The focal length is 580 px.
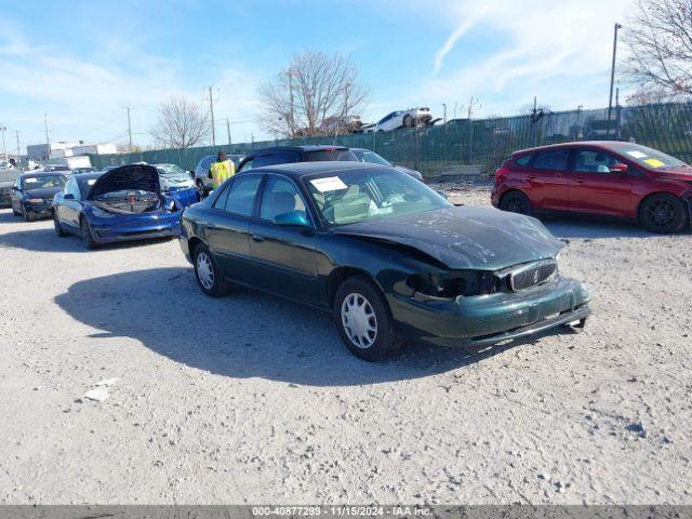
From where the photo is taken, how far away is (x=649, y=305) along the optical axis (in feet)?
18.5

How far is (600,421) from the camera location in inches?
137

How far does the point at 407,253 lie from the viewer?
4.28 meters

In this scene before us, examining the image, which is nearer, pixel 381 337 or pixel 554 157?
pixel 381 337

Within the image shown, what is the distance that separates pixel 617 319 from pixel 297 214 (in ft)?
9.97

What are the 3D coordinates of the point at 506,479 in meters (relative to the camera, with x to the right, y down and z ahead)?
(0.83, 1.13, 2.98)

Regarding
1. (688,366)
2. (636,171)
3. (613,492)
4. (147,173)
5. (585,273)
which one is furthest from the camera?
(147,173)

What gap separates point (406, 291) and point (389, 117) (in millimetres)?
27725

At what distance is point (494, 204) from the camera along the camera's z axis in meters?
11.6

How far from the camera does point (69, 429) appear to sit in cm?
379

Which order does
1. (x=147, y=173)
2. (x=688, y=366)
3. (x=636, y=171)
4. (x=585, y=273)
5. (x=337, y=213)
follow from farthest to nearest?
(x=147, y=173) > (x=636, y=171) > (x=585, y=273) > (x=337, y=213) > (x=688, y=366)

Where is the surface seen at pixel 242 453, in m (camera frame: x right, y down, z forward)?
(-0.60, 1.13, 3.38)

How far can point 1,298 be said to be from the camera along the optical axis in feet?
25.0

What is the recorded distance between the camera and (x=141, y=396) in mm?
4242

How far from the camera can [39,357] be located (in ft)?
17.1

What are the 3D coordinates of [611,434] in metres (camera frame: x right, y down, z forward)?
(1.53, 1.01, 3.34)

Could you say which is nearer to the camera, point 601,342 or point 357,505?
point 357,505

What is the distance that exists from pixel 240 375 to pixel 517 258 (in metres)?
2.28

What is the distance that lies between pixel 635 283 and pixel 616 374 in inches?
108

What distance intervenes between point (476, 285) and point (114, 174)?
9.59 metres

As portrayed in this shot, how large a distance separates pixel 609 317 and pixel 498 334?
173cm

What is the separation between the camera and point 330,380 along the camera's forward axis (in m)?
4.34

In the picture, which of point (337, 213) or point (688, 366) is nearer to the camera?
point (688, 366)
